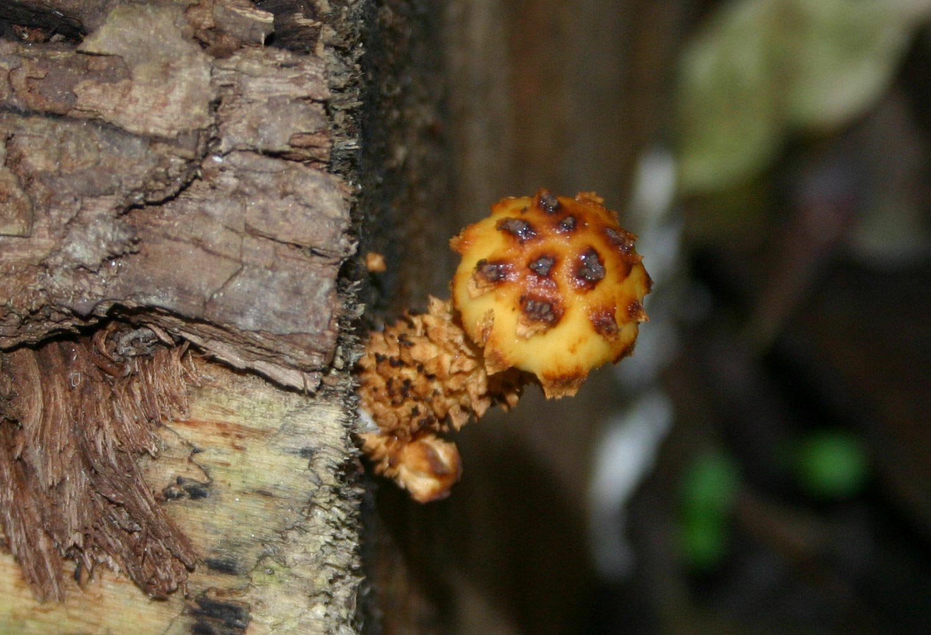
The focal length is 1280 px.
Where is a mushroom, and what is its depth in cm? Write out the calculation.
Pixel: (502, 329)
Opposite edges: (367, 452), (616, 221)
Span in pixels = sqrt((616 - 367)**2 + (452 - 221)**2) = 340 px
Real span ~ 6.8 cm
Depth = focal length * real span / span in pixels = 1280 * 6.8 / 340 = 25.6 cm
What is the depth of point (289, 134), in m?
0.242
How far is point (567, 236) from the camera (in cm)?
25.3
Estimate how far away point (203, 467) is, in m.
0.253
